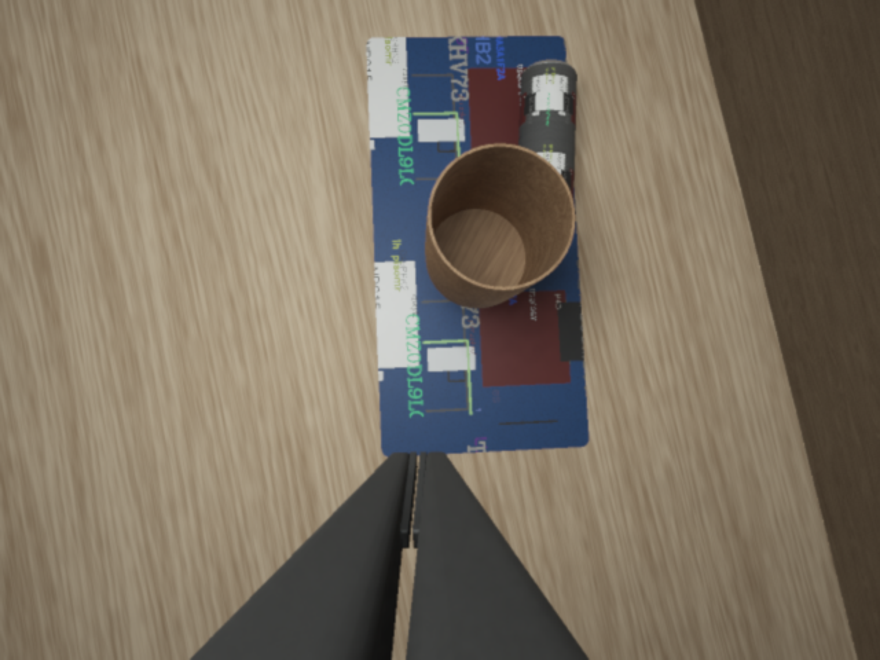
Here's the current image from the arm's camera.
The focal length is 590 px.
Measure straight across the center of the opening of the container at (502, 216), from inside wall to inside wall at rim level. 4.0 inches
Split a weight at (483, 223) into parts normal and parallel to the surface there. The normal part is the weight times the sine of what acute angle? 90°
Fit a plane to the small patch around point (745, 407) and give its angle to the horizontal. 0°
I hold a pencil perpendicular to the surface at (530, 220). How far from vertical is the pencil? 88°
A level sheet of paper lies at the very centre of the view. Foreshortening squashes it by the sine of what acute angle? 85°
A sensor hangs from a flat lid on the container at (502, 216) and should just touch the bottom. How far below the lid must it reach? 6.1 inches
